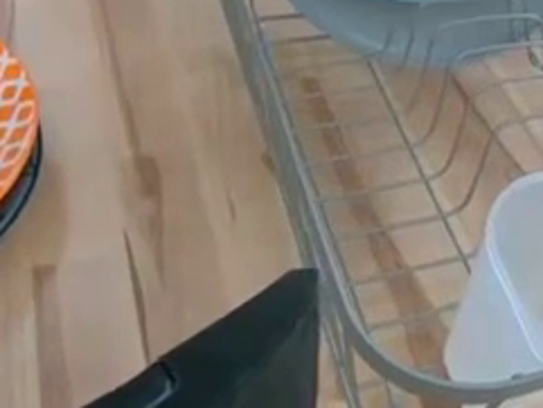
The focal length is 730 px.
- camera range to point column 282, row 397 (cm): 9
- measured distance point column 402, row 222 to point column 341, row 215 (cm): 3
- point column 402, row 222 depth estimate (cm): 40
